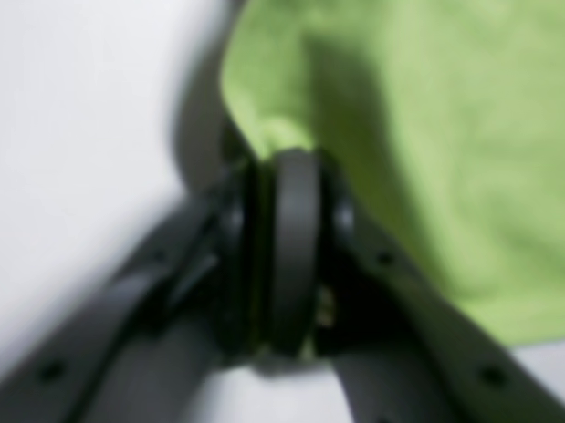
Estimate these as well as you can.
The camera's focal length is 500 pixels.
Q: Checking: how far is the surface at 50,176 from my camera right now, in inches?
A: 4.6 in
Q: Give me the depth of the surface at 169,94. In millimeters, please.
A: 125 mm
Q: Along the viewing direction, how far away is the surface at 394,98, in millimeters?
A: 138 mm
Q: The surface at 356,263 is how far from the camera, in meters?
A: 0.088 m
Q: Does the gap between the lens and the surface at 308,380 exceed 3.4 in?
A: yes
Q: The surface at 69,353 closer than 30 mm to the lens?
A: no
